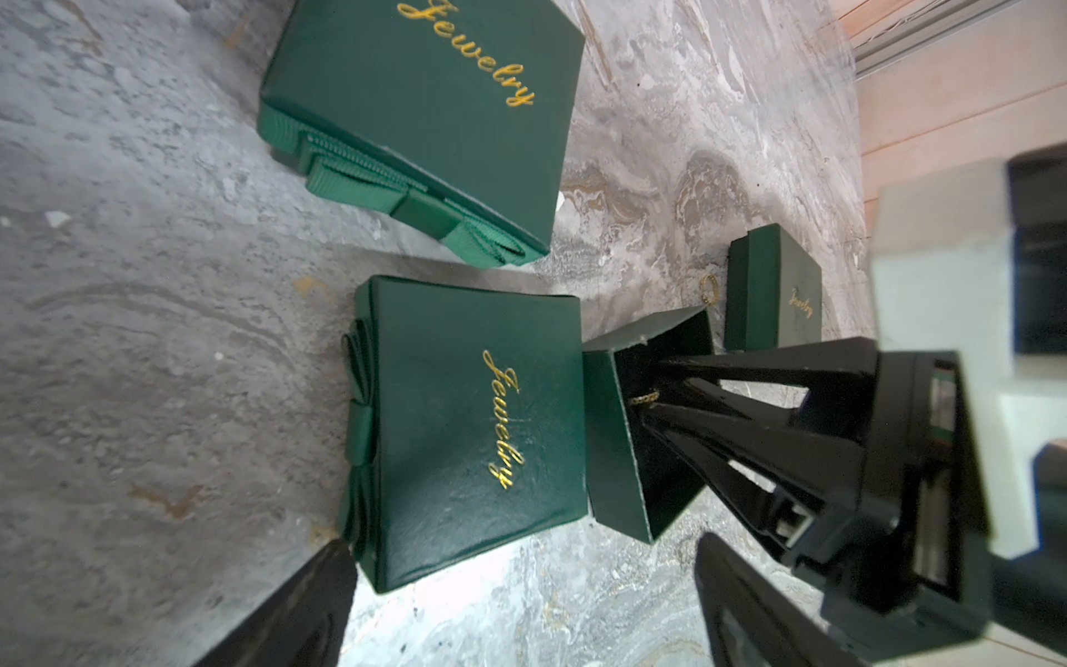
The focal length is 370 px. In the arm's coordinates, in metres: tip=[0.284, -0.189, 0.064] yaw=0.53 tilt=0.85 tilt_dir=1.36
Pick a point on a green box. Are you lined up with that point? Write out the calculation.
Green box: at (442, 496)
Where the gripper would land if it went straight down: (469, 521)
Error right in the image ≈ -0.010 m
Error up in the image ≈ 0.009 m
Image right, in the arm's axes = (cos(yaw), sin(yaw)) = (cos(0.53), sin(0.53)) = (0.863, 0.506)
Image up, in the arm's axes = (-sin(yaw), cos(yaw)) = (-0.506, 0.863)
Move = error right · image right + error up · image up = -0.010 · (0.863, 0.506) + 0.009 · (-0.506, 0.863) = (-0.013, 0.003) m
New position = tip + move = (0.284, -0.189) + (-0.013, 0.003) = (0.271, -0.186) m
Distance to move = √((-0.013)² + 0.003²) = 0.013 m
Lined up (within 0.02 m)? 0.013 < 0.02, so yes
